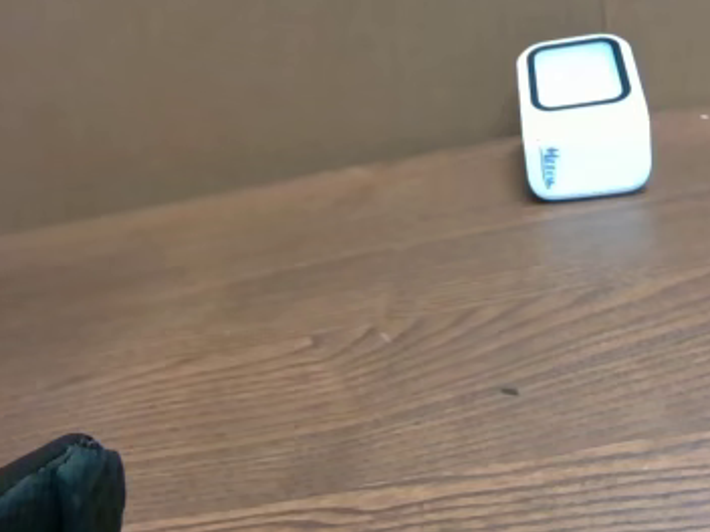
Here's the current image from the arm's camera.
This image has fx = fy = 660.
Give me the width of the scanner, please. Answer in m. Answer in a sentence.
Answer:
Side to side, the width of the scanner is about 0.090 metres.
